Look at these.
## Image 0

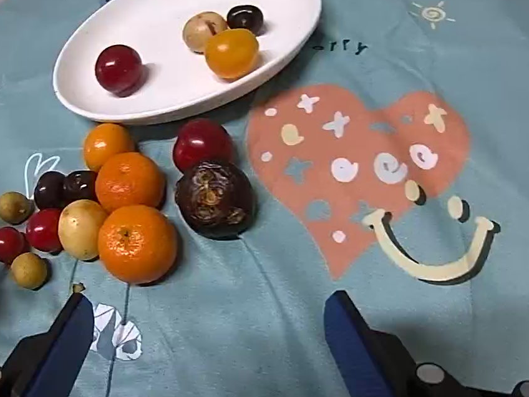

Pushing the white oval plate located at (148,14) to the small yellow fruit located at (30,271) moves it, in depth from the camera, closer
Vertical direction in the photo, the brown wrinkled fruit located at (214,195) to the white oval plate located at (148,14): up.
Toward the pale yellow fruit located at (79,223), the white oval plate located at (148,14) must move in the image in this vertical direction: down.
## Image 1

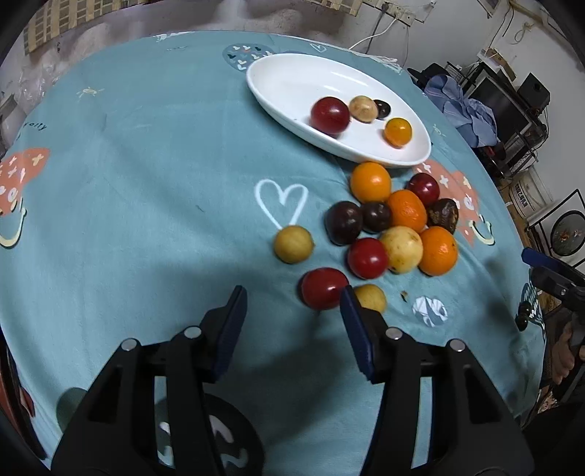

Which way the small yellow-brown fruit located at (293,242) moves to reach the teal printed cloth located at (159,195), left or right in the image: left.
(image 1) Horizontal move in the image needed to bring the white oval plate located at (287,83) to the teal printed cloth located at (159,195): left.
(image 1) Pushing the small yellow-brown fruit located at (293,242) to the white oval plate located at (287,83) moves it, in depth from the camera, farther
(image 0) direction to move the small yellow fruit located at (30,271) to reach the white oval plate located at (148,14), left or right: right
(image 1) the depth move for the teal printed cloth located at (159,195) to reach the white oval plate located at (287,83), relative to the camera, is farther
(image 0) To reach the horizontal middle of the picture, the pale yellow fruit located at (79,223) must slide right.
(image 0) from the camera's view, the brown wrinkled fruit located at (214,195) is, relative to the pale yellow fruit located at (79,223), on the right.
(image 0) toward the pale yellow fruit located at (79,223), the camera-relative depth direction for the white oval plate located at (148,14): closer
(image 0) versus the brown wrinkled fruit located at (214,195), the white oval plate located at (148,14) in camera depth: farther
